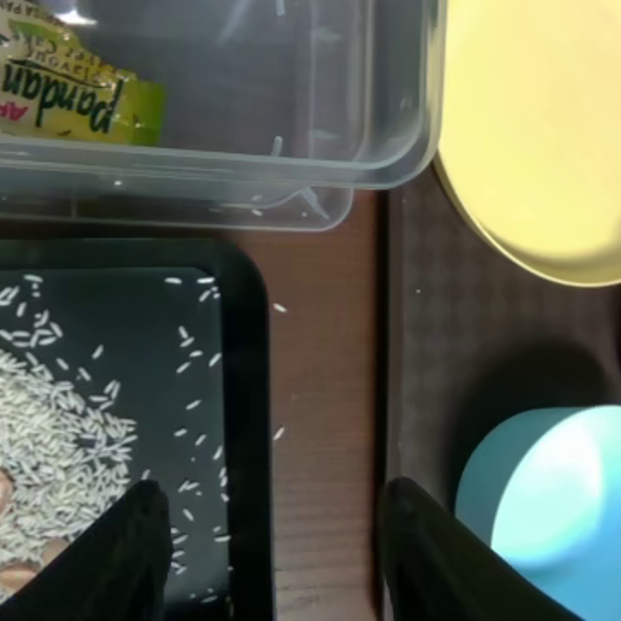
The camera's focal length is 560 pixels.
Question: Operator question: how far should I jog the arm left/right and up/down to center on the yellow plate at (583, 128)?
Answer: 0.170 m to the right, 0.029 m up

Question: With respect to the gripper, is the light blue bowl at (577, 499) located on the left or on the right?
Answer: right

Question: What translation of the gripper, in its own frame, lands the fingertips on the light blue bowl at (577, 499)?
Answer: 0.168 m to the right, 0.152 m down, 0.156 m forward

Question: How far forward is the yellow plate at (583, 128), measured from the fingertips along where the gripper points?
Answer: 0.241 m

